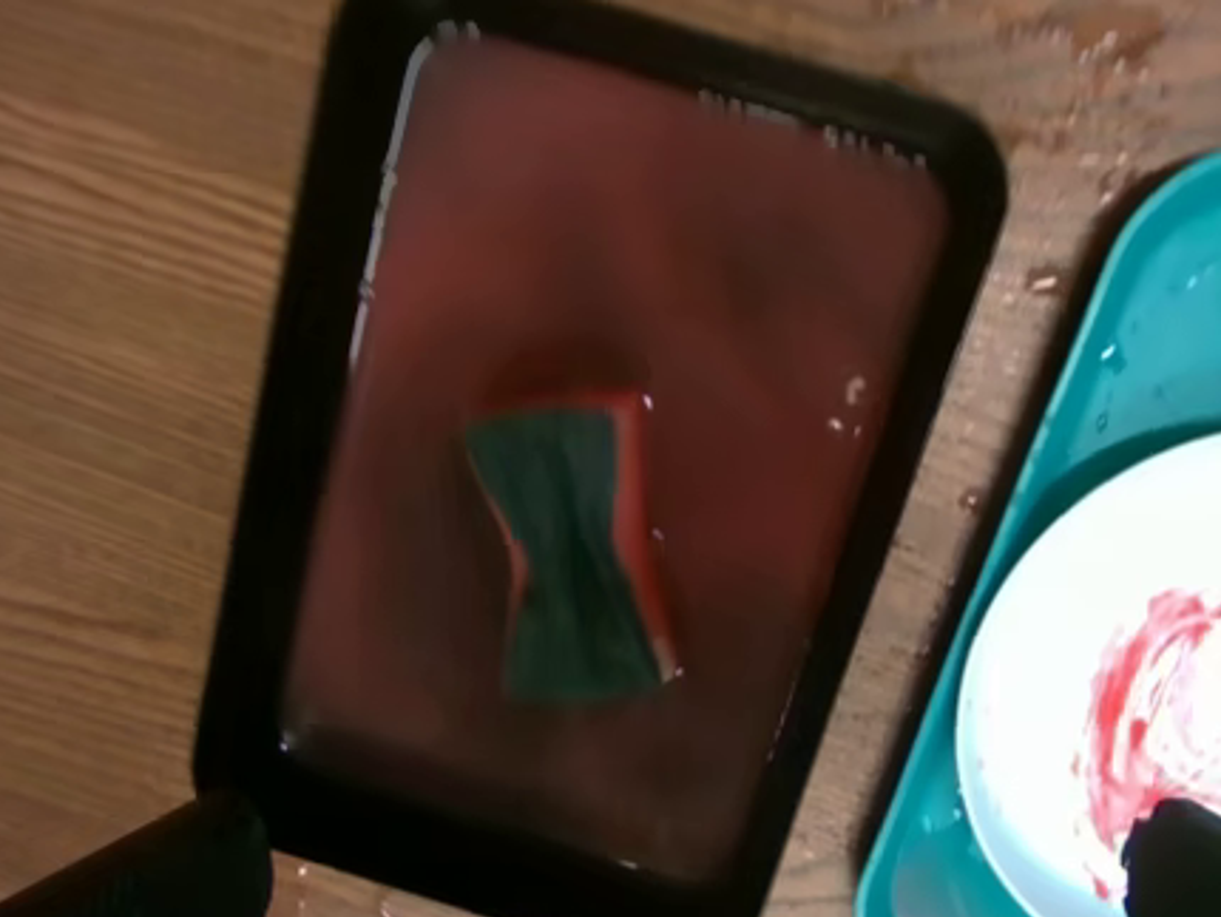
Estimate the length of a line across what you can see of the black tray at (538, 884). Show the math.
Actual span ≈ 19.9 cm
Opposite edges: (268, 367), (882, 562)
Span in the image = sqrt((882 - 268)^2 + (562 - 367)^2) = 644 px
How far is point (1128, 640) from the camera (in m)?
0.295
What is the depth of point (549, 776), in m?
0.323
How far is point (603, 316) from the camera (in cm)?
29.1
